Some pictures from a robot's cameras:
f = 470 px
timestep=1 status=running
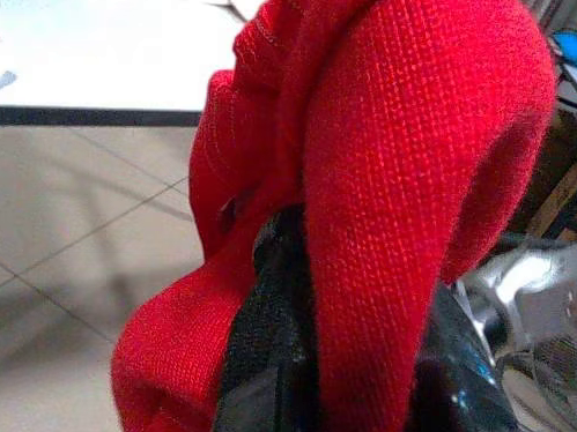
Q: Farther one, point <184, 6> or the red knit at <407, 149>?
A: Point <184, 6>.
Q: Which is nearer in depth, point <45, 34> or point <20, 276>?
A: Point <45, 34>.
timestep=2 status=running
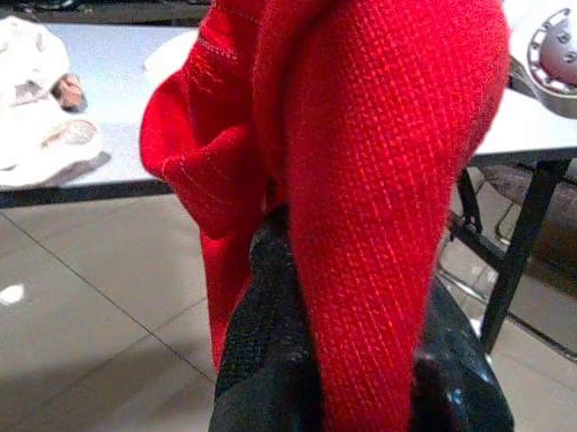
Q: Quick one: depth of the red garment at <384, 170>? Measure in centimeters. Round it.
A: 5 centimeters.
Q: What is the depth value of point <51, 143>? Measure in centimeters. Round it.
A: 41 centimeters.
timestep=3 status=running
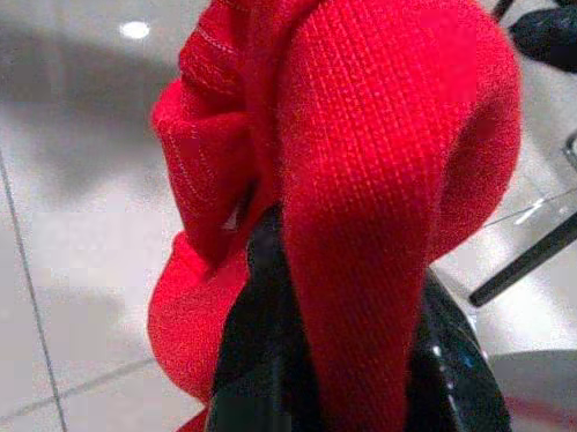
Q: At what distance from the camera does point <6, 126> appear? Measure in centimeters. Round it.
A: 83 centimeters.
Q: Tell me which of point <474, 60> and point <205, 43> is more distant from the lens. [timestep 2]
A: Point <205, 43>.
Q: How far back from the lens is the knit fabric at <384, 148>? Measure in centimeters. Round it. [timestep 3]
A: 5 centimeters.
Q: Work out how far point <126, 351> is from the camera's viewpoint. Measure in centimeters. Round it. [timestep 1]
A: 10 centimeters.
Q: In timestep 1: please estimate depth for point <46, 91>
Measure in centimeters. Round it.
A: 38 centimeters.
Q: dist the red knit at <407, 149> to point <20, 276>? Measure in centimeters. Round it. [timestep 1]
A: 116 centimeters.
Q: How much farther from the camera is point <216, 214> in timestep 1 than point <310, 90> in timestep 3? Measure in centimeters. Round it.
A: 7 centimeters.
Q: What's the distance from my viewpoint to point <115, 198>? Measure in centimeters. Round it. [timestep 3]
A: 82 centimeters.
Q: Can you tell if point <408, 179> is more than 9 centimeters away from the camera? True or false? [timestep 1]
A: False.
